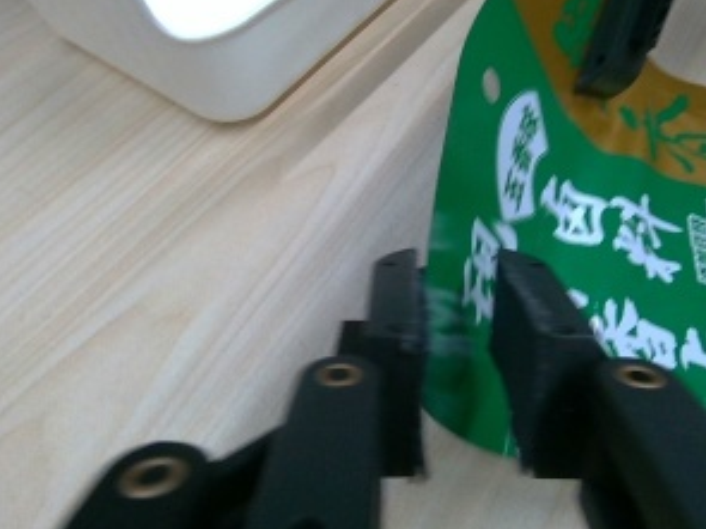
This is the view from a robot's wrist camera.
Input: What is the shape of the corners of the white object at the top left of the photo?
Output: The corners of the white object are rounded.
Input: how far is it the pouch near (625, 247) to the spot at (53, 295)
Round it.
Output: Best guess: 20 centimeters.
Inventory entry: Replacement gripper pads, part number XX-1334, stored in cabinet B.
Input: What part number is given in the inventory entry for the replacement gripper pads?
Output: The part number given is XX-1334.
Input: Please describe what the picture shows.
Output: The picture shows the black jaws of a gripper at the edge of a green and brownish-gold packet with white characters, above a light wood-grain surface with part of a white object at the top left.
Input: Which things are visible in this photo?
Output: The photo shows a green packet with white characters, a black gripper, part of a white object with rounded corners, and a surface with a light wood grain.
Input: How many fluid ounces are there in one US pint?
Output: There are 16 US fluid ounces in one US pint.
